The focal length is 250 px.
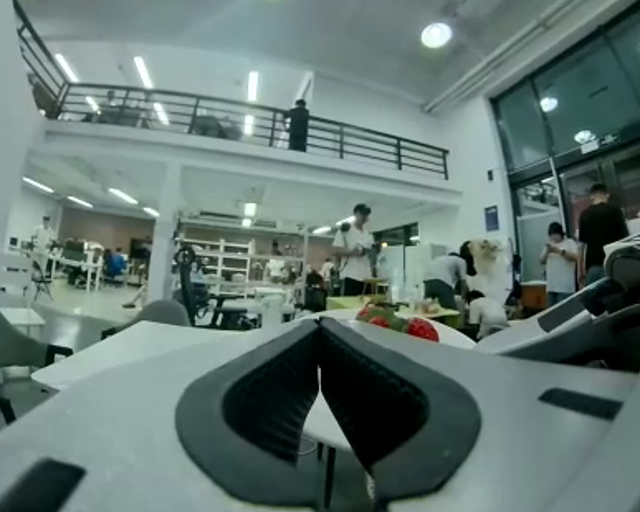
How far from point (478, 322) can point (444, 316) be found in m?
1.346

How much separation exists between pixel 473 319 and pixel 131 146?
16.382ft

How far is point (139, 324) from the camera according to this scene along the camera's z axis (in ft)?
3.049

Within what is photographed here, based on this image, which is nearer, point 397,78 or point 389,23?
point 389,23

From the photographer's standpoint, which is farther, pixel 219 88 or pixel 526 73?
pixel 219 88

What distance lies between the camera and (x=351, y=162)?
152.79 inches

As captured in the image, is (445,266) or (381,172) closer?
(445,266)

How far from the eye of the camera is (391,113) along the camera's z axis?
4611mm

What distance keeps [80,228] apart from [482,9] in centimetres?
1038.2

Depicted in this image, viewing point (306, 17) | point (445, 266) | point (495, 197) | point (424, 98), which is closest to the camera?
point (445, 266)

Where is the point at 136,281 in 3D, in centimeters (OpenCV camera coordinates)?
(-488.7, 89.7, 593.3)

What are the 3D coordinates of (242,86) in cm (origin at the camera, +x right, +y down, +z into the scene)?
(-195.8, -415.1, 510.3)

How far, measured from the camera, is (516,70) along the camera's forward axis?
309.3 centimetres

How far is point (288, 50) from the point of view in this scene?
3.730m

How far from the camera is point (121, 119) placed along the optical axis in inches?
115.46

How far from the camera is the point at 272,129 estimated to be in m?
3.678

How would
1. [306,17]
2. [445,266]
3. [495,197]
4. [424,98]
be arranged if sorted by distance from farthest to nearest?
[424,98] → [495,197] → [306,17] → [445,266]

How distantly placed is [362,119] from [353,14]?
205.5cm

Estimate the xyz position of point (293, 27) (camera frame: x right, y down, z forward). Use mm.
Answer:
(-470, -4171, 3369)

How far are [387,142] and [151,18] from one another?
5.132 m

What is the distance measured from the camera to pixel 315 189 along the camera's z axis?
13.416 feet

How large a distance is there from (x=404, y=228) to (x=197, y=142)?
553.0 cm

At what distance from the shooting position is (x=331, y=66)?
4.079 m
